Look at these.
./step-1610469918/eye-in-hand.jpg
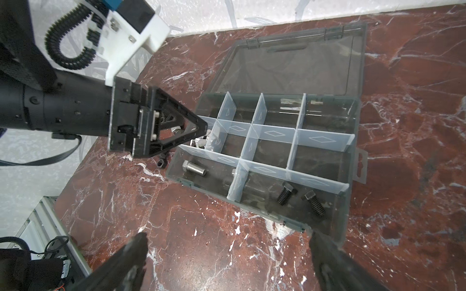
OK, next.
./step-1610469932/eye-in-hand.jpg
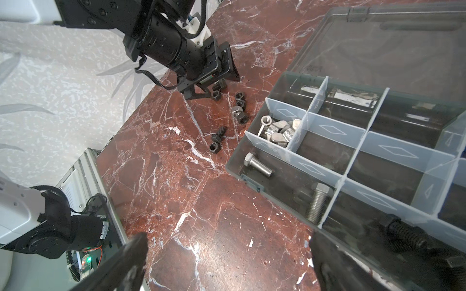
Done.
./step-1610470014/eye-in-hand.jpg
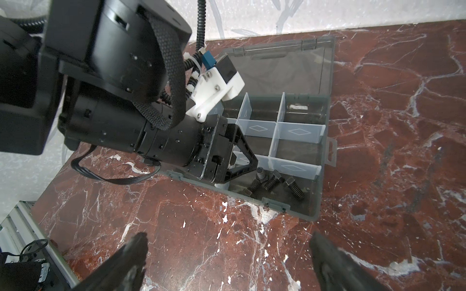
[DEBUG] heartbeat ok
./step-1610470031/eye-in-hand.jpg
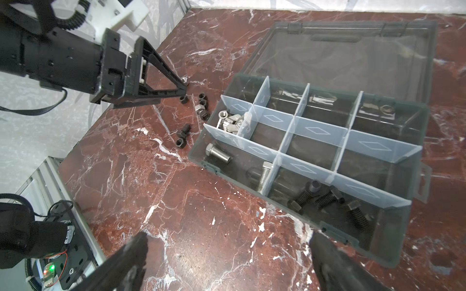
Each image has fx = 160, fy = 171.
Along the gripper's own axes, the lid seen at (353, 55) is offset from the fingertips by 25.7cm right, 9.3cm up and 30.5cm forward.
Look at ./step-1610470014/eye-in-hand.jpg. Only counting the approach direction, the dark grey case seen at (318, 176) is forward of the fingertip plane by 13.3cm.
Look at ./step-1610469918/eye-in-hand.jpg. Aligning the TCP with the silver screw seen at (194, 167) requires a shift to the left.
